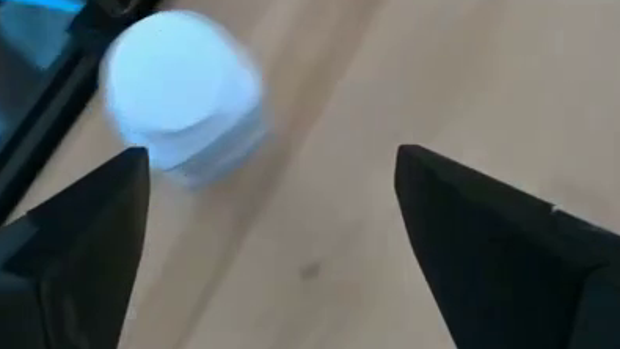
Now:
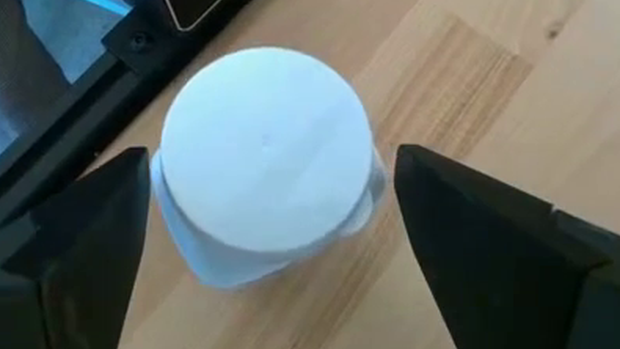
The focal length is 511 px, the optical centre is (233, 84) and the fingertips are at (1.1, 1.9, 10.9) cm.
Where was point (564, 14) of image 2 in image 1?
out of view
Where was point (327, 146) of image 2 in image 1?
[217, 79]
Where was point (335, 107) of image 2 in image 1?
[213, 52]
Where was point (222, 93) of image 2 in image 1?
[142, 54]
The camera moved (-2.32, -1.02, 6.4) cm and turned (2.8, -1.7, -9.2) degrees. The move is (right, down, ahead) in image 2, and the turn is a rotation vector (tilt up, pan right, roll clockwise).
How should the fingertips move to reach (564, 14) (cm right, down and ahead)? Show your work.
In image 1: out of view, so can't triangulate
Estimated depth ≈ 18.9 cm
Right of the camera ≈ 12.4 cm
Down from the camera ≈ -2.6 cm
From the fingertips = (right, down, depth) − fingertips = (12.4, -2.6, 18.9) − (1.1, 1.9, 10.9) = (11.3, -4.5, 8.0) cm
Between the fingers? no
